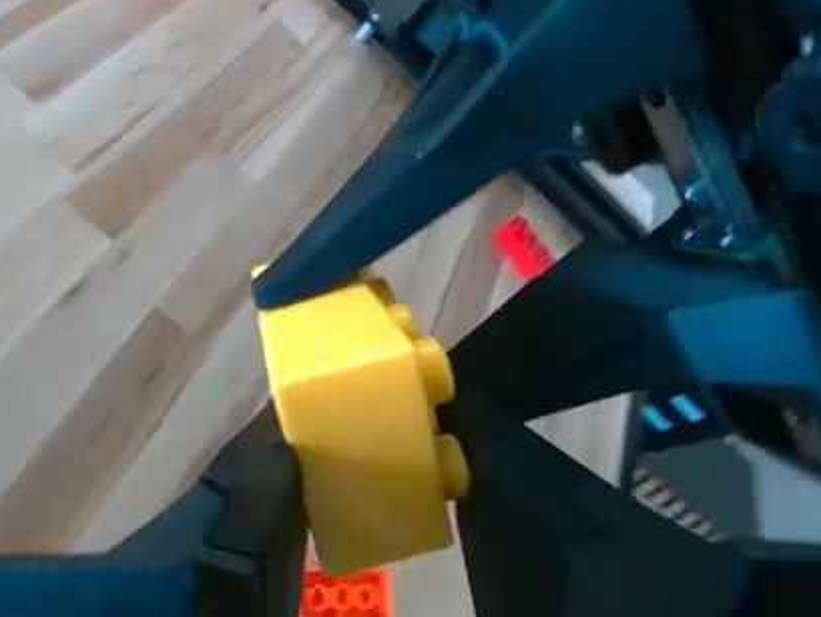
- the yellow block at (362, 374), width
- 2.3 cm
- Which has the larger depth value, the yellow block at (362, 374) or the red block at (518, 242)?
- the red block
- What's the real length of the yellow block at (362, 374), longest dimension?
- 4.3 cm
